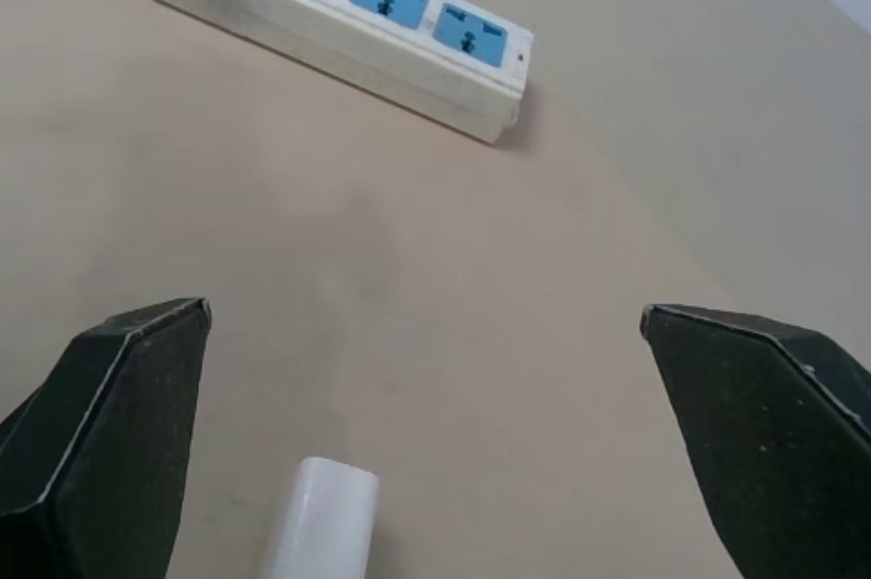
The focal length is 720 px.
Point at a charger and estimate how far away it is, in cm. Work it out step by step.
Location: (317, 528)
Opposite edges: (275, 528), (371, 543)
Size in the image = √((371 - 275)² + (543 - 528)²) = 97 px
Physical size ≈ 2.2 cm
Depth = focal length · physical size / size in the image = 720 · 2.2 / 97 = 16.3 cm
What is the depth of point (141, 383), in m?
0.075
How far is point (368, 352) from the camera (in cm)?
22.7
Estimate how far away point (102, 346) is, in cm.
7.4
